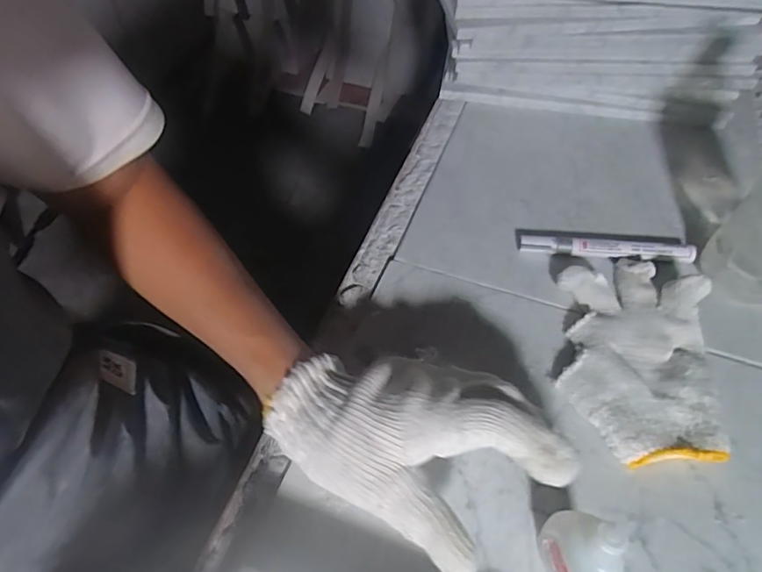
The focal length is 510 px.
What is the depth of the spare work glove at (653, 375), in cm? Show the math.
Edges: (639, 260), (639, 466)
Actual span ≈ 14.8 cm
Span in pixels = 466 - 260 = 206 px
Depth = focal length × actual span / span in pixels = 510 × 14.8 / 206 = 36.6 cm
